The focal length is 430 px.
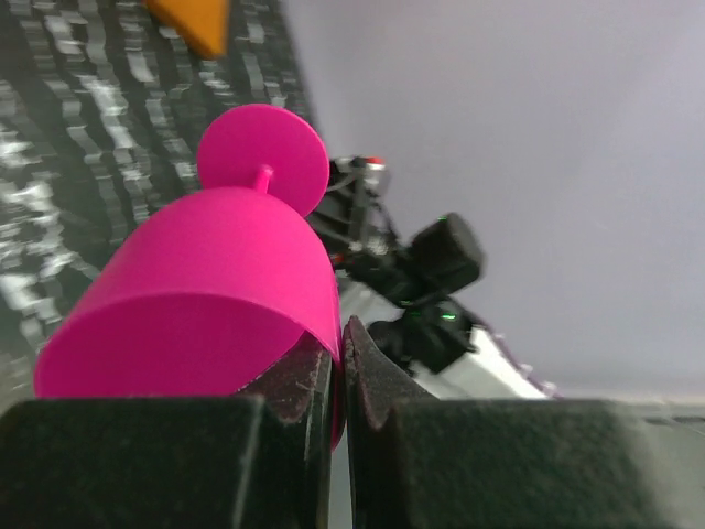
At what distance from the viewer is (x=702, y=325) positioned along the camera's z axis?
649mm

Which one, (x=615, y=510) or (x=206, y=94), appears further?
(x=206, y=94)

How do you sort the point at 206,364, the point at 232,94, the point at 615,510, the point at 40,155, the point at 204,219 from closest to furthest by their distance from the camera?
the point at 615,510 → the point at 204,219 → the point at 206,364 → the point at 40,155 → the point at 232,94

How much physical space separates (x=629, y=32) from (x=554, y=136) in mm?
150

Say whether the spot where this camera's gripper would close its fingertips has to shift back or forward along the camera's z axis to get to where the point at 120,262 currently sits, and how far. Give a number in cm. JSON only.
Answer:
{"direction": "back", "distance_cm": 3.8}

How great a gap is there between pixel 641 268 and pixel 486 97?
0.352 metres

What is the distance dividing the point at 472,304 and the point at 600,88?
15.10 inches

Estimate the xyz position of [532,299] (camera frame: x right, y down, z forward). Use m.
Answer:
(0.319, 0.054, 0.730)

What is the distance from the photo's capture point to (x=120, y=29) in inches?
15.37

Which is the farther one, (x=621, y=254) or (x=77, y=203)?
(x=621, y=254)

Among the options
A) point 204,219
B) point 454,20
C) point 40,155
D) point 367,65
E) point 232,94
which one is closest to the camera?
point 204,219

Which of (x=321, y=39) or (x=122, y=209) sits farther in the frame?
(x=321, y=39)

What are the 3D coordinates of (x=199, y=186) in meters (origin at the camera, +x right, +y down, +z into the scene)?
(-0.153, -0.085, 0.456)

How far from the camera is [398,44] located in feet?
2.204

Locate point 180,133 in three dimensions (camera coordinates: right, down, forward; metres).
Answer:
(-0.169, -0.137, 0.441)

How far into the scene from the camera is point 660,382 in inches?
27.64

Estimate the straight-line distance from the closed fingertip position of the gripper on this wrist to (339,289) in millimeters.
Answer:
558

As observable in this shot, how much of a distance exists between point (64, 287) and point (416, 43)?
0.592 meters

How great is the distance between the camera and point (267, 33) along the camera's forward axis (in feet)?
2.019

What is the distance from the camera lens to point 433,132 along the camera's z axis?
0.698 metres

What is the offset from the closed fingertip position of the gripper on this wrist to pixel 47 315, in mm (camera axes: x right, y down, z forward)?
(-209, 16, 155)

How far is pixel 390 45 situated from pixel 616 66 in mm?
321

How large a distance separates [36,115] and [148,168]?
97 millimetres

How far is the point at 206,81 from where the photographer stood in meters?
0.487

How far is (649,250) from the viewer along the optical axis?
0.640 m

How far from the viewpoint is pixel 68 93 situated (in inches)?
13.35

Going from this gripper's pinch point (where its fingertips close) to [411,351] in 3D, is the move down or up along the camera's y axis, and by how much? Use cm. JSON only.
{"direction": "down", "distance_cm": 7.2}
